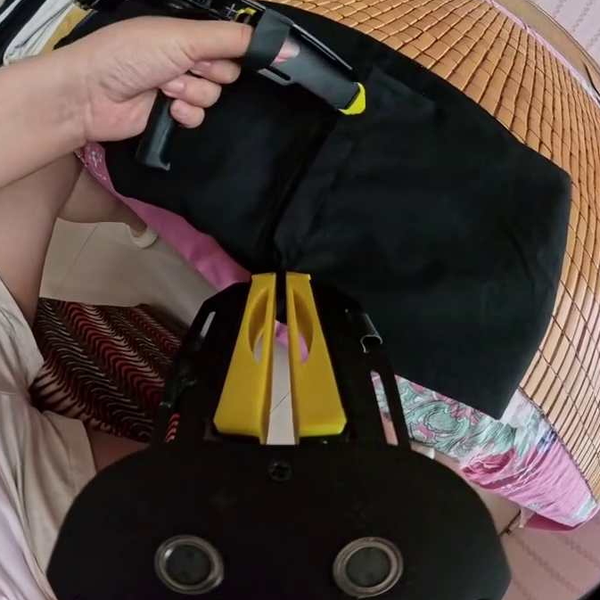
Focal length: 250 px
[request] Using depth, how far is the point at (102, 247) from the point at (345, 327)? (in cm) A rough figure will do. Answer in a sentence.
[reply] Going straight from the point at (102, 247) to the point at (345, 327) covers 98cm.
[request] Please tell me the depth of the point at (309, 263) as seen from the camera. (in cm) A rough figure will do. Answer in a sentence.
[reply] Along the camera's viewing axis, the point at (309, 263) is 17cm out.
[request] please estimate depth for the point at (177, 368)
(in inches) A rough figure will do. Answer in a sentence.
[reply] The distance from the camera to the point at (177, 368) is 3in.
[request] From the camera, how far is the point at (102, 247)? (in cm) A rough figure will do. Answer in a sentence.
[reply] The point at (102, 247) appears at a camera distance of 72cm.
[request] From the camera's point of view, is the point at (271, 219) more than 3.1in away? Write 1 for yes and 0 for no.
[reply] 1
